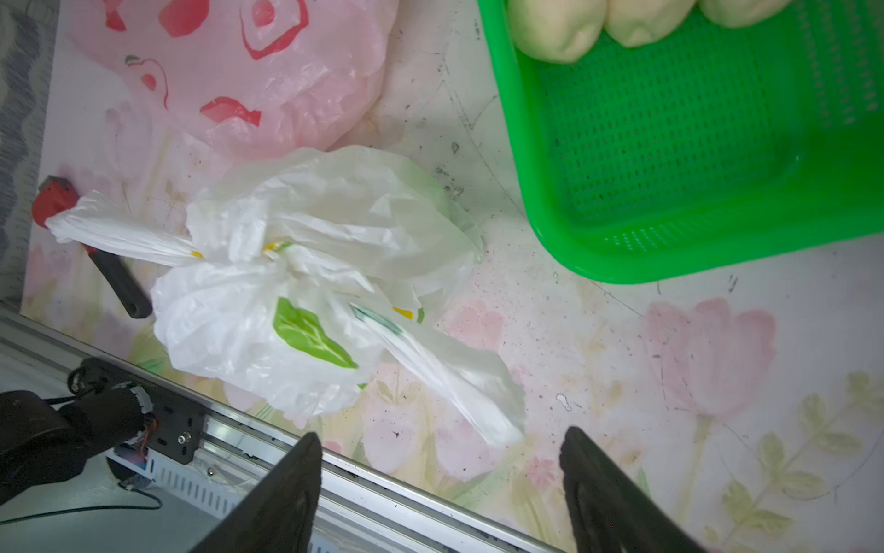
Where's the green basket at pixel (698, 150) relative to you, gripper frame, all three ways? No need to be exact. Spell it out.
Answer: twenty-three centimetres right, then five centimetres up, then twenty-two centimetres forward
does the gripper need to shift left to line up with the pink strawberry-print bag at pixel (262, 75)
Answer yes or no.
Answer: yes
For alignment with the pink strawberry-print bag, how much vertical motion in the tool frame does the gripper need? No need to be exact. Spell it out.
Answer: eleven centimetres up
